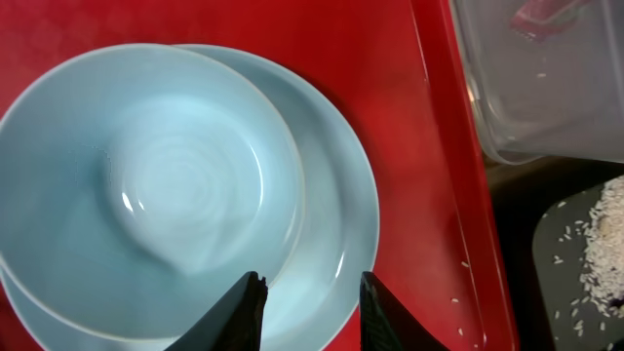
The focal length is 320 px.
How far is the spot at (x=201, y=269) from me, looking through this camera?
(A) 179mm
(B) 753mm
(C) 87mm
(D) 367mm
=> A
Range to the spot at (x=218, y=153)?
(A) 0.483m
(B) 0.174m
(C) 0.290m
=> B
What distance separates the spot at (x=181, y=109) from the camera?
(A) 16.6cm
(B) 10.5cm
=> A
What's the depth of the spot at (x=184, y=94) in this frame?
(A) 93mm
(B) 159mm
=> B
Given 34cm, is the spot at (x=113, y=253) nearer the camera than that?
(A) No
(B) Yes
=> B
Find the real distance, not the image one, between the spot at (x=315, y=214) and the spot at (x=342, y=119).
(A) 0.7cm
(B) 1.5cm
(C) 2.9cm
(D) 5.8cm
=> D
